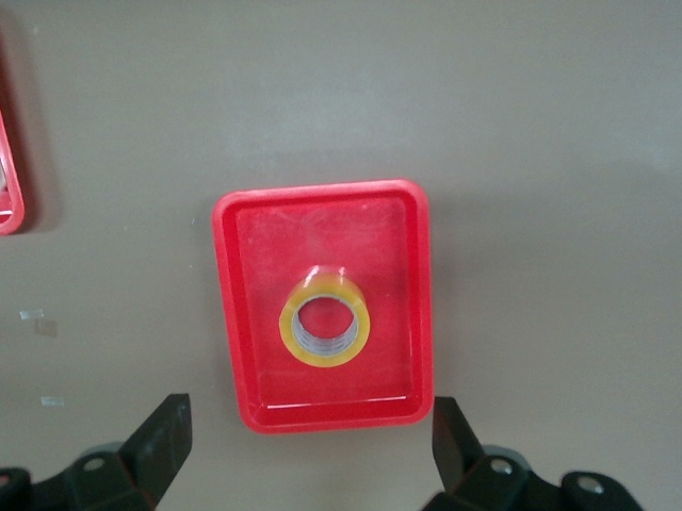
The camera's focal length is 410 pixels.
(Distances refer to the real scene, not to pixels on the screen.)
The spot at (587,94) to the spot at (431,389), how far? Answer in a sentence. That's roughly 42.5 cm.
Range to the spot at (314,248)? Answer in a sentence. The depth is 54.2 cm.
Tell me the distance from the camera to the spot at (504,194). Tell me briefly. Close to 52.9 cm.
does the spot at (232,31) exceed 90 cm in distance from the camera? No.
